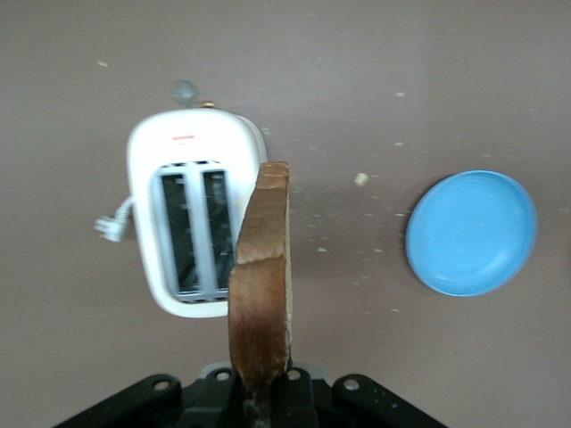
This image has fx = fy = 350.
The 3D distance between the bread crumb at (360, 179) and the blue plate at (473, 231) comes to 0.20 m.
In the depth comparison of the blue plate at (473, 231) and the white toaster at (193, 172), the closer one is the white toaster.
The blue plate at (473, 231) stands 0.02 m high.
